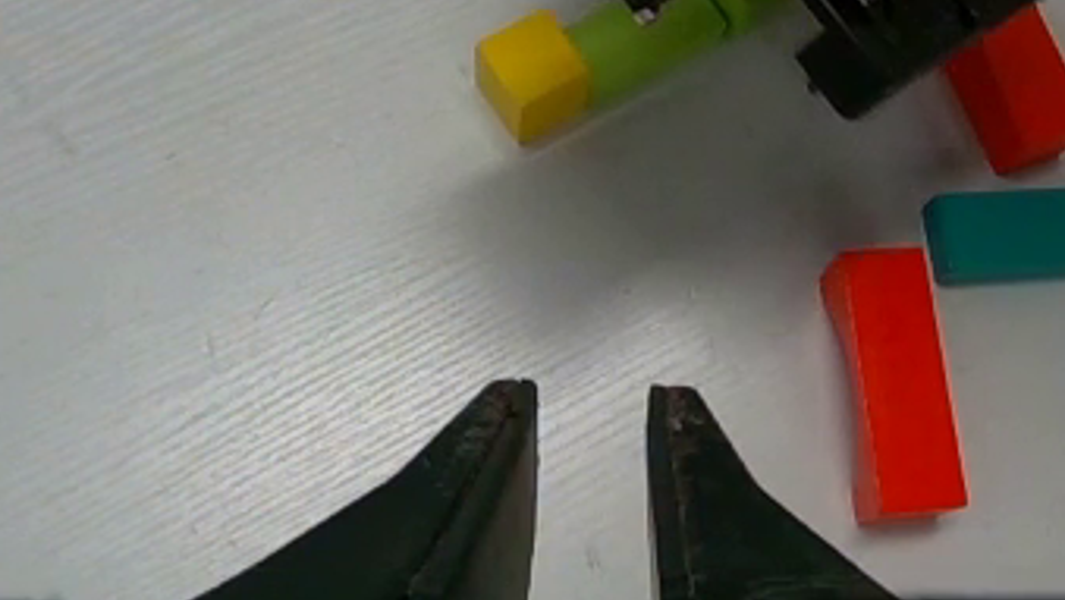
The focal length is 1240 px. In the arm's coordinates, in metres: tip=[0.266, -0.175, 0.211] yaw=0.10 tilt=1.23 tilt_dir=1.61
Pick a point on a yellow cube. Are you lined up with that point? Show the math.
Yellow cube: at (535, 80)
Going straight down, the gripper lands at: (500, 576)
Gap right in the image ≈ 0.003 m
Gap up in the image ≈ 0.136 m
Image right, in the arm's axes = (cos(yaw), sin(yaw)) = (cos(0.10), sin(0.10)) = (0.995, 0.100)
Image up, in the arm's axes = (-sin(yaw), cos(yaw)) = (-0.100, 0.995)
Move = gap right × image right + gap up × image up = 0.003 × (0.995, 0.100) + 0.136 × (-0.100, 0.995) = (-0.011, 0.136) m
New position = tip + move = (0.266, -0.175) + (-0.011, 0.136) = (0.255, -0.039) m
Length of the move = √((-0.011)² + 0.136²) = 0.136 m
Lined up (within 0.02 m)? 0.136 ≥ 0.02, so no
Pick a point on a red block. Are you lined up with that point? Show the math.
Red block: at (878, 290)
Going straight down, the gripper lands at: (500, 576)
Gap right in the image ≈ 0.102 m
Gap up in the image ≈ 0.079 m
Image right, in the arm's axes = (cos(yaw), sin(yaw)) = (cos(0.10), sin(0.10)) = (0.995, 0.100)
Image up, in the arm's axes = (-sin(yaw), cos(yaw)) = (-0.100, 0.995)
Move = gap right × image right + gap up × image up = 0.102 × (0.995, 0.100) + 0.079 × (-0.100, 0.995) = (0.094, 0.089) m
New position = tip + move = (0.266, -0.175) + (0.094, 0.089) = (0.360, -0.086) m
Length of the move = √(0.094² + 0.089²) = 0.129 m
Lined up (within 0.02 m)? 0.129 ≥ 0.02, so no
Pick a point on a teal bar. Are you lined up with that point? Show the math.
Teal bar: at (1010, 230)
Going straight down, the gripper lands at: (500, 576)
Gap right in the image ≈ 0.149 m
Gap up in the image ≈ 0.105 m
Image right, in the arm's axes = (cos(yaw), sin(yaw)) = (cos(0.10), sin(0.10)) = (0.995, 0.100)
Image up, in the arm's axes = (-sin(yaw), cos(yaw)) = (-0.100, 0.995)
Move = gap right × image right + gap up × image up = 0.149 × (0.995, 0.100) + 0.105 × (-0.100, 0.995) = (0.138, 0.119) m
New position = tip + move = (0.266, -0.175) + (0.138, 0.119) = (0.404, -0.056) m
Length of the move = √(0.138² + 0.119²) = 0.182 m
Lined up (within 0.02 m)? 0.182 ≥ 0.02, so no
